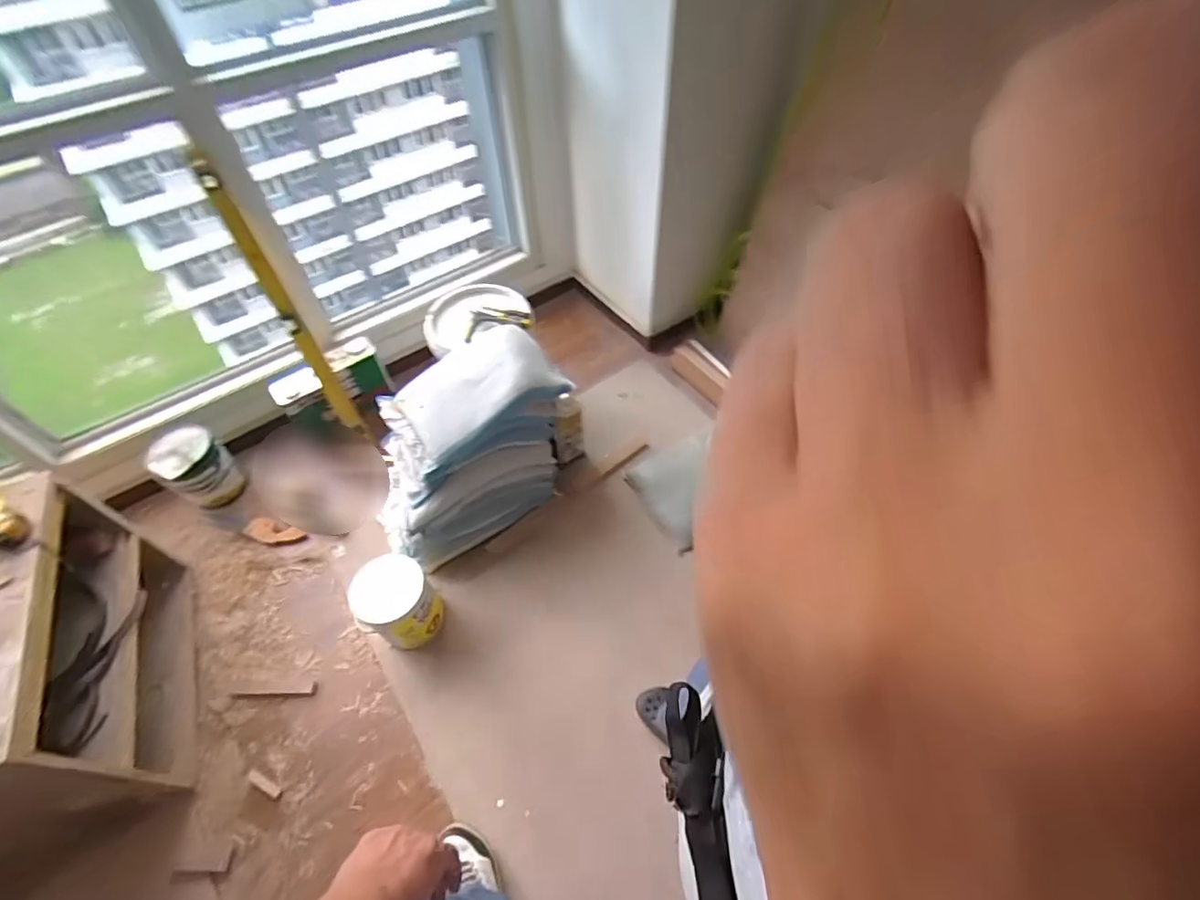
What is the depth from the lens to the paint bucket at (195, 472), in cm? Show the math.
Edge pixels: (163, 435), (230, 503)
True span across the view ~ 27.6 cm
Apparent span = sqrt((230 - 163)**2 + (503 - 435)**2) = 95 px
Focal length ~ 550 px
Depth = focal length * true span / apparent span = 550 * 27.6 / 95 = 159.8 cm
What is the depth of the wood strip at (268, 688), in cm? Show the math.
Edge pixels: (230, 689), (317, 688)
True span across the view ~ 21.0 cm
Apparent span = sqrt((317 - 230)**2 + (689 - 688)**2) = 87 px
Depth = focal length * true span / apparent span = 550 * 21.0 / 87 = 132.8 cm
